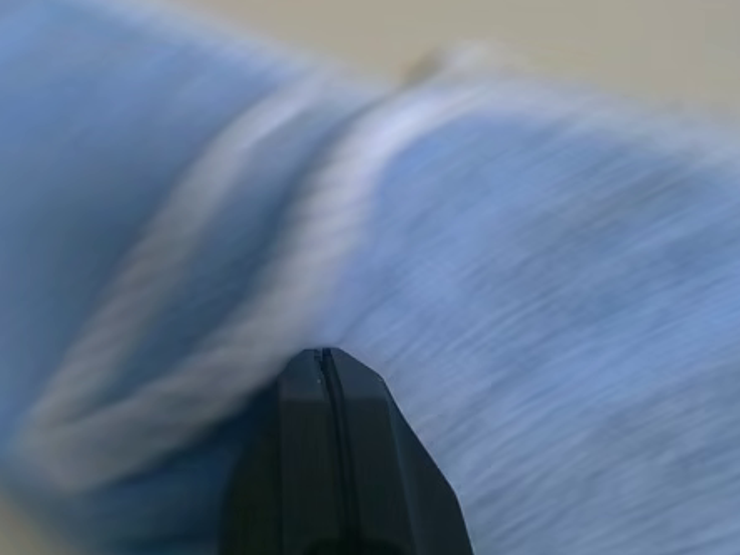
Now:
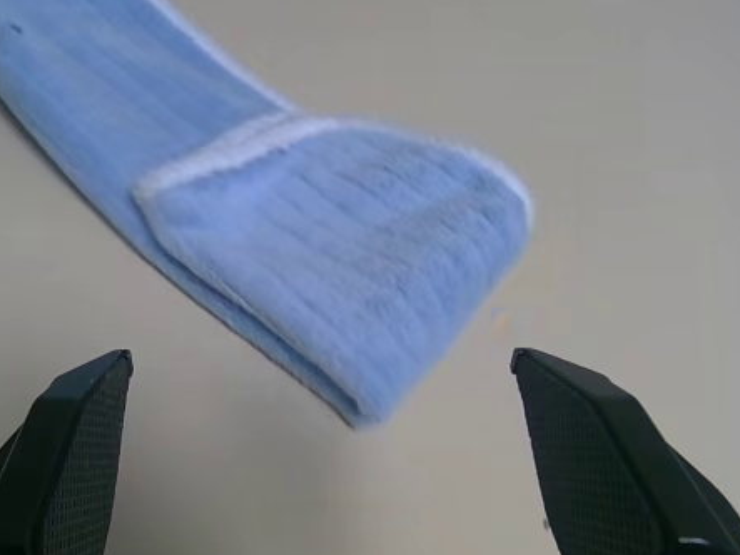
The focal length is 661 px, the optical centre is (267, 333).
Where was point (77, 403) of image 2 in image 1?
on the gripper
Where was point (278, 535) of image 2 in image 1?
out of view
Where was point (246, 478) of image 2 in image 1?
out of view
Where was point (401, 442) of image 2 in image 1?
out of view
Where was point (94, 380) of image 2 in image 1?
on the gripper
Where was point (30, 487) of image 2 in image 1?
on the gripper
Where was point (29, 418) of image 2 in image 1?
on the gripper
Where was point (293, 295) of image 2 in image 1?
out of view
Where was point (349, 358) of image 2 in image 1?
out of view
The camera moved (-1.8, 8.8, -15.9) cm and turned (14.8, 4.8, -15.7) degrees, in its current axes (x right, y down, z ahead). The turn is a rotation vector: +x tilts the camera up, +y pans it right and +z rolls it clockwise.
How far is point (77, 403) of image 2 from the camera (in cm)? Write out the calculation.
In image 1: it moves with the camera, so can't triangulate
Estimated depth: about 10.2 cm
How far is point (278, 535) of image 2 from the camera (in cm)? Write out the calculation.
In image 1: out of view, so can't triangulate
Estimated depth: about 20.9 cm
